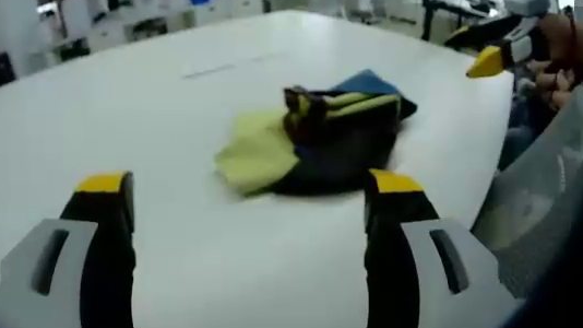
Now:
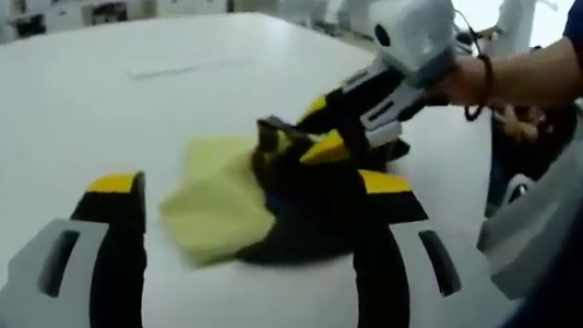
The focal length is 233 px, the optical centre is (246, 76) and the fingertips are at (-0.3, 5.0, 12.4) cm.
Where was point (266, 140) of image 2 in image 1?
[292, 104]
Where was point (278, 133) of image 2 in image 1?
[299, 97]
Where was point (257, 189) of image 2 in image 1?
[287, 140]
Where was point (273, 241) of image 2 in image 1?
[301, 175]
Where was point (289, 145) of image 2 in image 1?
[308, 106]
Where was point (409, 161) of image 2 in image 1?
[421, 119]
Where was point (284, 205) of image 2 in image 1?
[309, 149]
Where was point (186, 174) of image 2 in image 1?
[232, 135]
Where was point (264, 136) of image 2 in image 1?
[290, 101]
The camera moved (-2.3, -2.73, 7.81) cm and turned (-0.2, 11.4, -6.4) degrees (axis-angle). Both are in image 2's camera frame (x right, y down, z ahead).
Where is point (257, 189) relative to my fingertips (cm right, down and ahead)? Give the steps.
In image 1: (287, 140)
Lens distortion: too large to triangulate
Depth ~ 20.4 cm
Right of the camera ~ 1.0 cm
Down from the camera ~ 10.8 cm
From the fingertips = (right, down, depth) - fingertips = (1.0, 10.8, 20.4) - (-0.3, 5.0, 12.4) = (1.3, 5.8, 8.0) cm
Would closing now pinch that exact spot? no
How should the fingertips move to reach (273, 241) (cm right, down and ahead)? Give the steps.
In image 1: (301, 175)
Lens distortion: too large to triangulate
Depth ~ 15.6 cm
Right of the camera ~ 2.2 cm
Down from the camera ~ 13.6 cm
From the fingertips = (right, down, depth) - fingertips = (2.2, 13.6, 15.6) - (-0.3, 5.0, 12.4) = (2.5, 8.6, 3.2) cm
Would closing now pinch that exact spot? no
